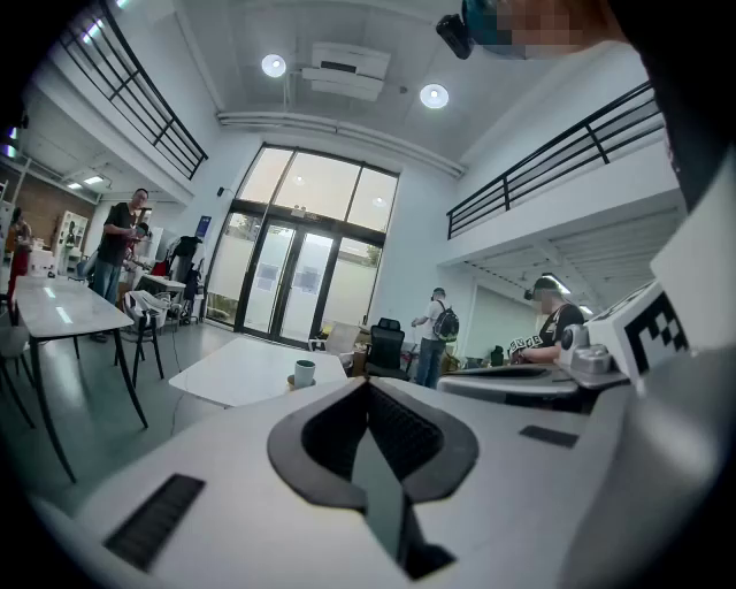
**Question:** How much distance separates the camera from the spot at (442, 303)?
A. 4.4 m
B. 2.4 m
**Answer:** B

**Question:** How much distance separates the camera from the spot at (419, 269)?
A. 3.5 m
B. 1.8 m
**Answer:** A

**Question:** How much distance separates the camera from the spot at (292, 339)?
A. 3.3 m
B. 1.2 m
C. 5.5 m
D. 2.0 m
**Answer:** A

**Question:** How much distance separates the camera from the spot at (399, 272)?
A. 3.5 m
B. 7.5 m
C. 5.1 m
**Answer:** A

